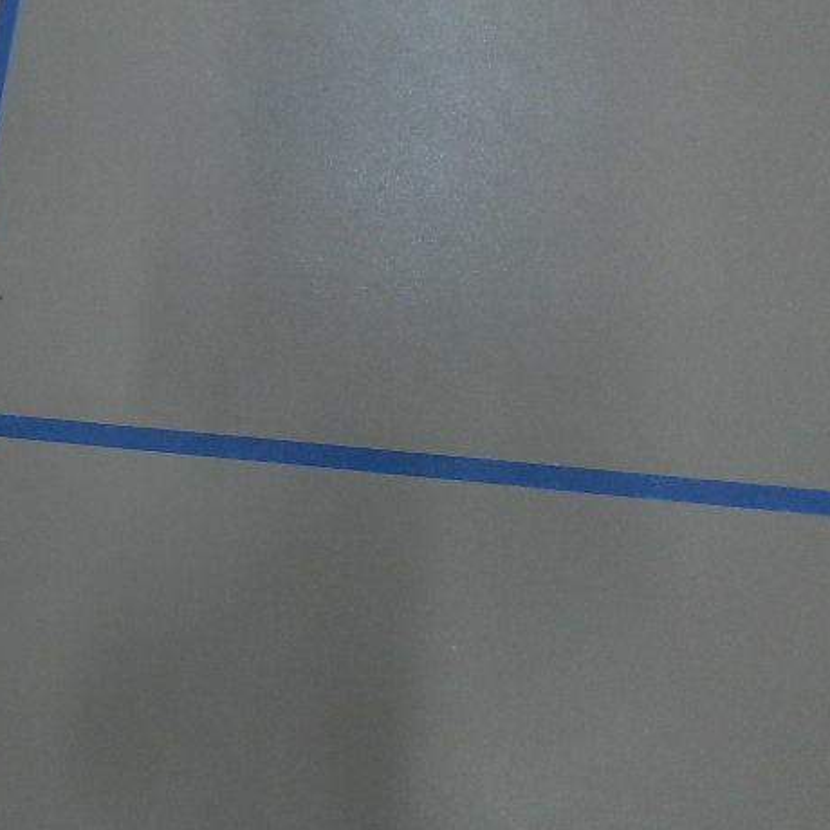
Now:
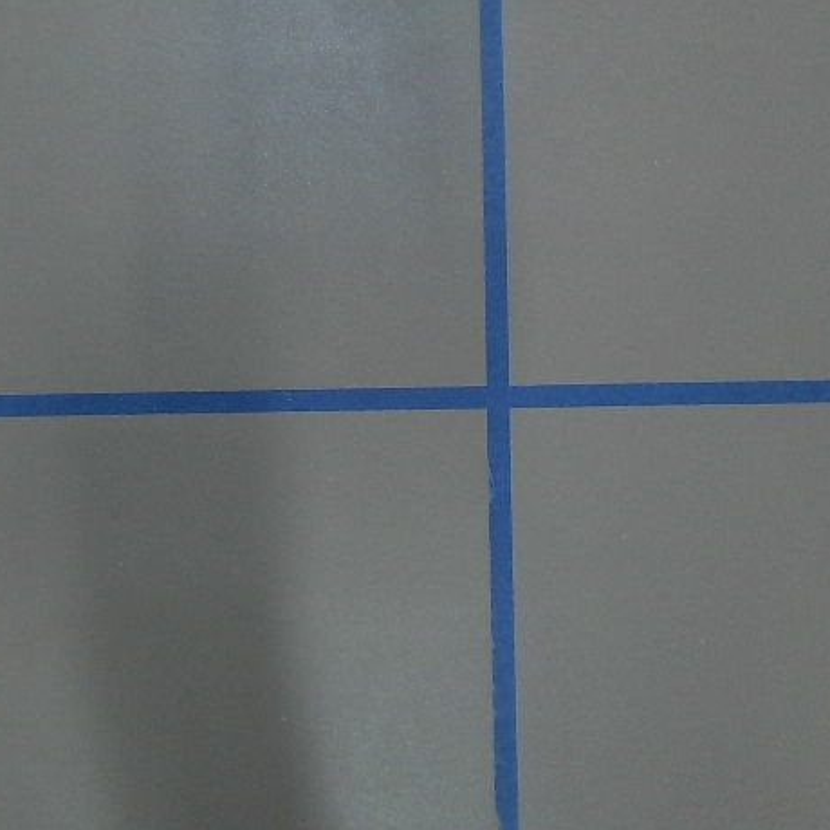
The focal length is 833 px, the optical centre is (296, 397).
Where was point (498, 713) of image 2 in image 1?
out of view
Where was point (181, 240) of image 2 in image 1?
[542, 302]
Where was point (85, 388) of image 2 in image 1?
[425, 448]
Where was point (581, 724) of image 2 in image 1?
out of view
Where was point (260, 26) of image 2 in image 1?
[642, 92]
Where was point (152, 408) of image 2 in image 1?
[497, 477]
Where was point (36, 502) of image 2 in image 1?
[360, 565]
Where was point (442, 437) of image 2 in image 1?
[823, 546]
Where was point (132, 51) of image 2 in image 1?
[504, 105]
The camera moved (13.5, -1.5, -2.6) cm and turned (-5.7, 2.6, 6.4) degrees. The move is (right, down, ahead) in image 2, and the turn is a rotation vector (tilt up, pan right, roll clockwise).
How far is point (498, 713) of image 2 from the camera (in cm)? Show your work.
In image 1: out of view, so can't triangulate
Depth by eye: about 36.9 cm
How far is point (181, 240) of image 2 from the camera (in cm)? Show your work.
In image 1: (542, 302)
Lens distortion: small
With the camera's turn undone = (542, 302) rotated by (5.7, -2.6, -6.4) degrees = (489, 194)
Parallax in x = 489 - 181 = 308 px
Pixels from centre = 489 - 296 = 193 px
Depth = (focal length * move right - pixels from centre * move ahead) / parallax = (833 * 13.5 - 193 * (-2.6)) / 308 = (11245.5 - (-501.8)) / 308 = 11747.3 / 308 = 38.1 cm
